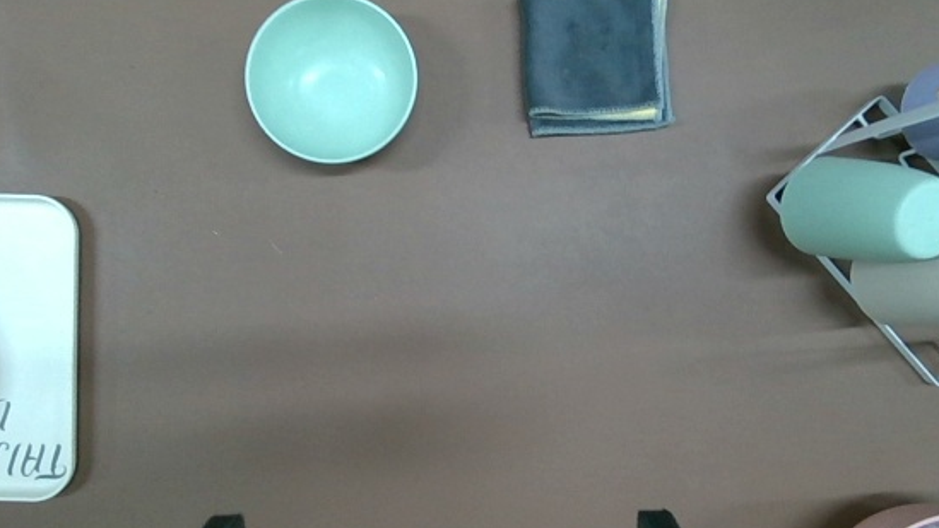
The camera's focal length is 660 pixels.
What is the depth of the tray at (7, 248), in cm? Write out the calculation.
Physical size: about 26.5 cm
Opposite edges: (7, 195), (7, 499)
Size in pixels = 499 - 195 = 304 px
Depth = focal length * physical size / size in pixels = 660 * 26.5 / 304 = 57.5 cm
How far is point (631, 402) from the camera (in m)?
0.578
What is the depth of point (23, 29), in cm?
56.8
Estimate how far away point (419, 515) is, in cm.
58.1
